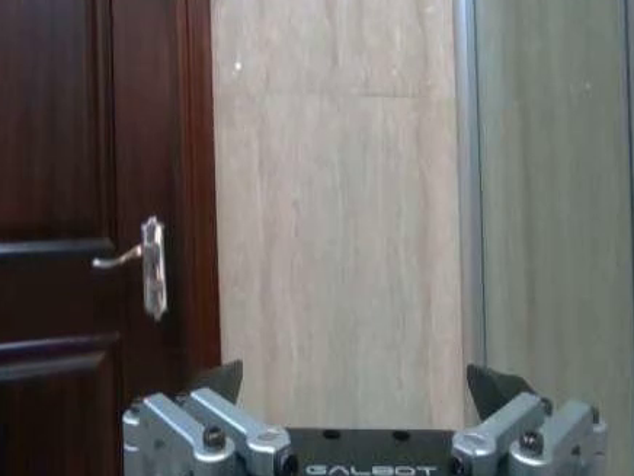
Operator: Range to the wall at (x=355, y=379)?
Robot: 93.4 cm
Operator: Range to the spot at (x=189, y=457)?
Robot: 13.5 cm
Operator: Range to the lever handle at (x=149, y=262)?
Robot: 92.7 cm
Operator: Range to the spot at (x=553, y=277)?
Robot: 77.2 cm
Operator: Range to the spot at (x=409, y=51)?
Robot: 96.1 cm
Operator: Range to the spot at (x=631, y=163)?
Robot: 62.7 cm
